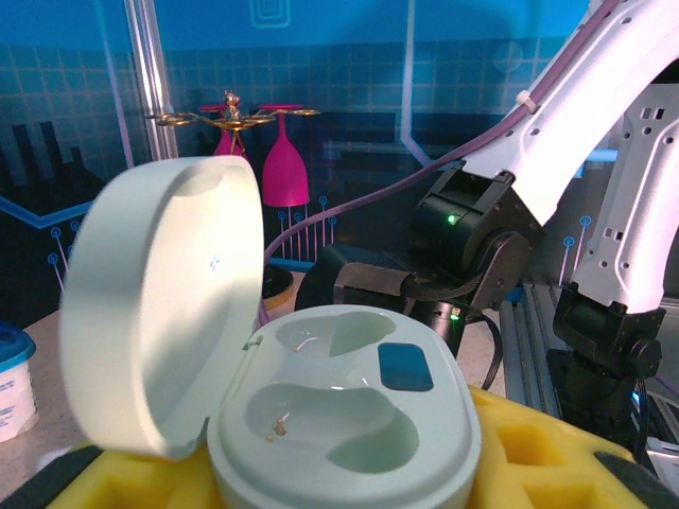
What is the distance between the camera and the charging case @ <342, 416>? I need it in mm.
That's 71mm.
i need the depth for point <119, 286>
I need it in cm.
I'd say 5.6cm.
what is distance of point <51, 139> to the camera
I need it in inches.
Around 25.7in.
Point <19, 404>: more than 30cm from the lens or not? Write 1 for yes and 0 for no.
1
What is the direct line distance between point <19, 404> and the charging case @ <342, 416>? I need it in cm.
51.0cm
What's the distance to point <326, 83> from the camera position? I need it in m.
Its depth is about 0.728m.
